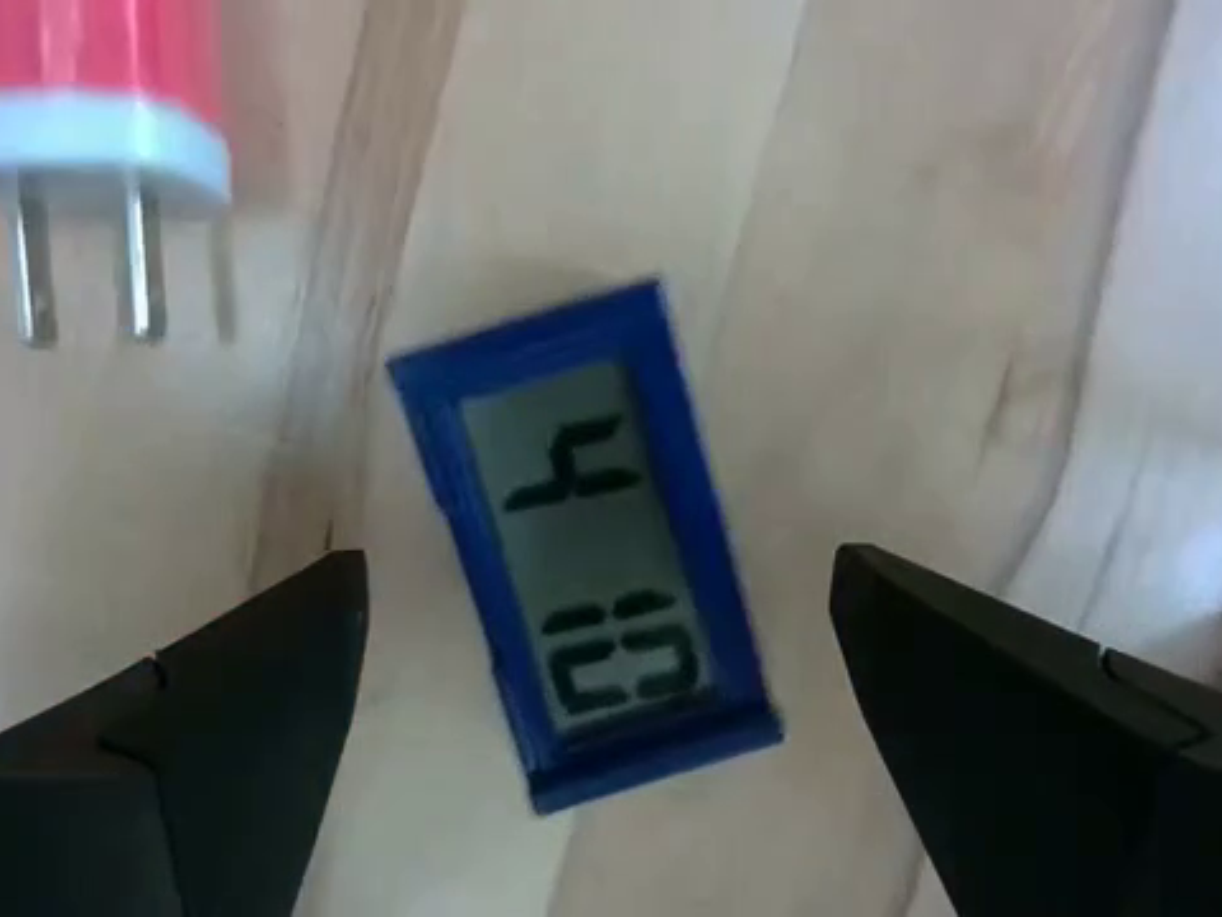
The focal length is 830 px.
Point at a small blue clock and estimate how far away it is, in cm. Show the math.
Pixel: (551, 416)
Endpoints: (522, 318), (661, 776)
Apparent span = √((661 − 522)² + (776 − 318)²) = 479 px
Physical span ≈ 6.8 cm
Depth = focal length × physical span ÷ apparent span = 830 × 6.8 ÷ 479 = 11.8 cm
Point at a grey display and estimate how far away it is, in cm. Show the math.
Pixel: (579, 513)
Endpoints: (540, 382), (637, 709)
Apparent span = √((637 − 540)² + (709 − 382)²) = 341 px
Physical span ≈ 4.8 cm
Depth = focal length × physical span ÷ apparent span = 830 × 4.8 ÷ 341 = 11.7 cm
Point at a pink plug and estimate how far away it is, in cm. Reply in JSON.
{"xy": [52, 90], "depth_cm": 8.5}
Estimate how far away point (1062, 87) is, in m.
0.126
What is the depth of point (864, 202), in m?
0.126
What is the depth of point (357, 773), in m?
0.132
